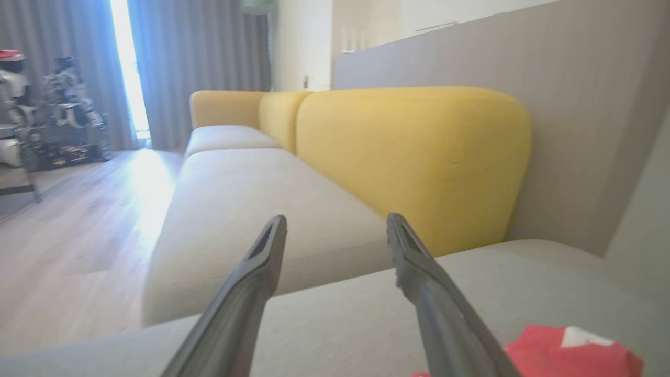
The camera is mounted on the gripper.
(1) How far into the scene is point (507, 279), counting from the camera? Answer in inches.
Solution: About 15.9 in.
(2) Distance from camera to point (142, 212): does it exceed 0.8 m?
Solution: yes
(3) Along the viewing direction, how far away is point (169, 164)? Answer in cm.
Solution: 239.1 cm or so.
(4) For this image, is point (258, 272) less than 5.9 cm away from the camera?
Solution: no
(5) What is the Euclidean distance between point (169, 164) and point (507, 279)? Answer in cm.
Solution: About 275.2 cm apart.
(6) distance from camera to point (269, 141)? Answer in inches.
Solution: Somewhere near 67.0 in.
